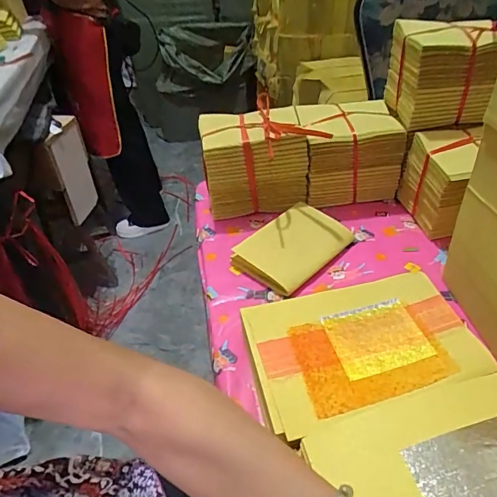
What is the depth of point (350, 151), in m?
0.695
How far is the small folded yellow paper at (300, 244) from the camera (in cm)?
64.2
